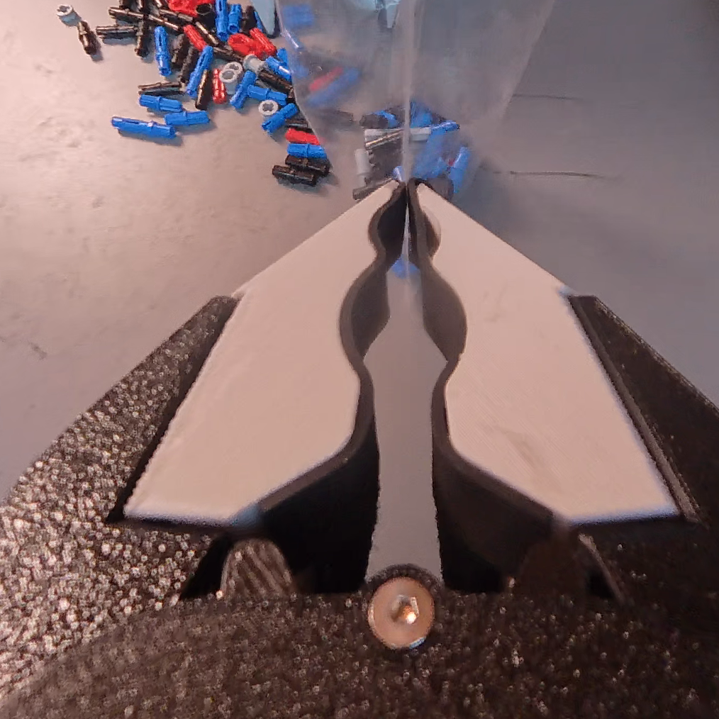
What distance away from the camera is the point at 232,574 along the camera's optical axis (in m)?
0.065

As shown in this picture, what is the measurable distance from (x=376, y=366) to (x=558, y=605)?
0.132 m

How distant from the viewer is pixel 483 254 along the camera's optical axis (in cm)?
10.5

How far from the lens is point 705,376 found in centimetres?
17.5

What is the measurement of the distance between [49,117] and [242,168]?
8.2cm

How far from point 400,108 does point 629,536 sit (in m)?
0.114

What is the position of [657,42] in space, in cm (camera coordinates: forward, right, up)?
(21.1, 12.7, 13.4)

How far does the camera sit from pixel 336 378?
8.4 centimetres

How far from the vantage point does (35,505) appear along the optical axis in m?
0.073

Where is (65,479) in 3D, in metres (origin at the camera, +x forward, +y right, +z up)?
(0.075, -0.034, -0.013)

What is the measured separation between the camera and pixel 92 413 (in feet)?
0.280

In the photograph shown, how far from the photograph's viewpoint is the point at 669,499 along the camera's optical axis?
0.067 meters

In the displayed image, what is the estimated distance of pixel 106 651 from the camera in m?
0.059

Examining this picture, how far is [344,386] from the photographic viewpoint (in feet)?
0.272

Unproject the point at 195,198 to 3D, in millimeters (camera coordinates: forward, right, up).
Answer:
(209, -59, 61)
